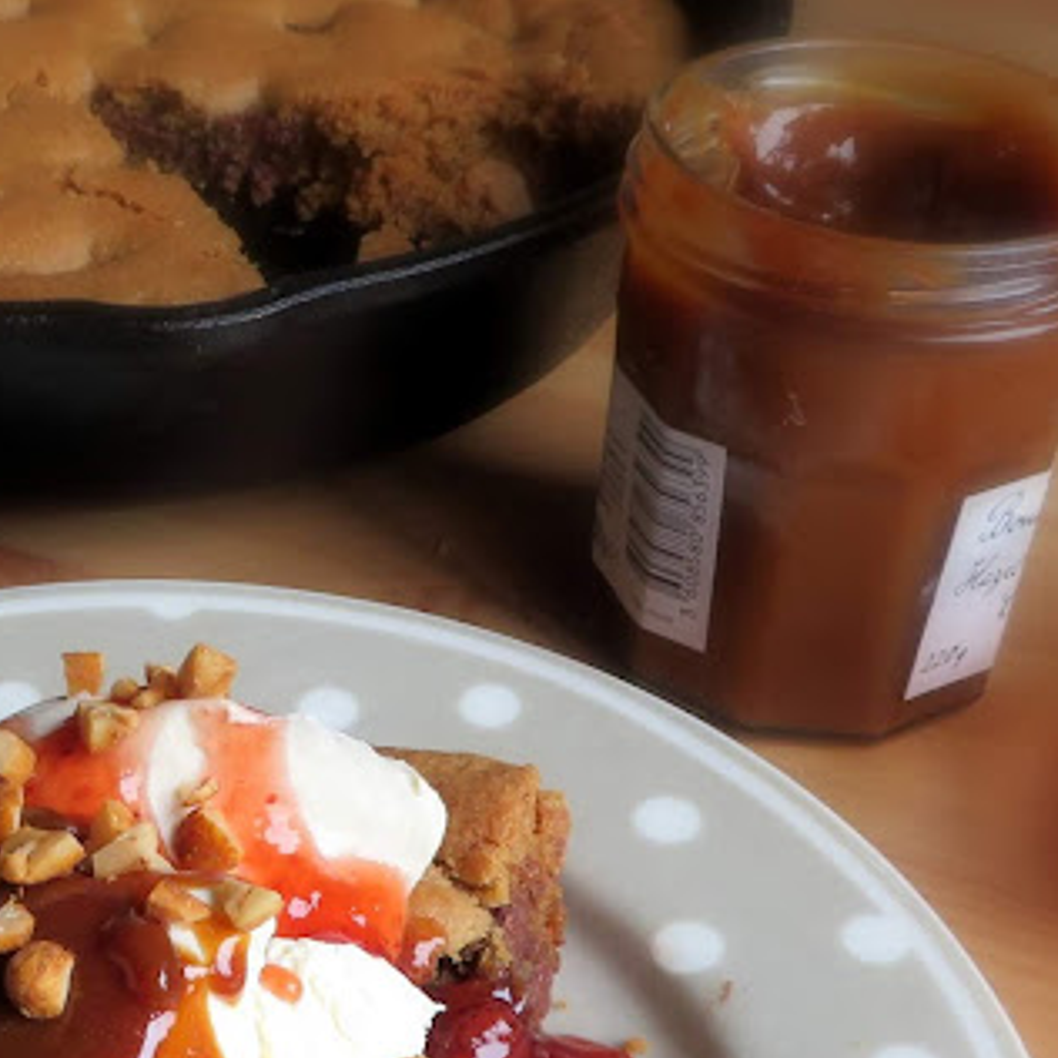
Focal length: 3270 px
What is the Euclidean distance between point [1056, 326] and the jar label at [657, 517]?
approx 2.7 inches
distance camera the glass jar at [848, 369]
It's 18.1 inches away.
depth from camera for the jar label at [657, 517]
Maybe 19.3 inches.
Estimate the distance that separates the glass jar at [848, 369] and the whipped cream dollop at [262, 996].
5.0 inches or so.
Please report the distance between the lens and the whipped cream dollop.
Its depth is about 16.2 inches.
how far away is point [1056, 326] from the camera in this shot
18.0 inches or so.
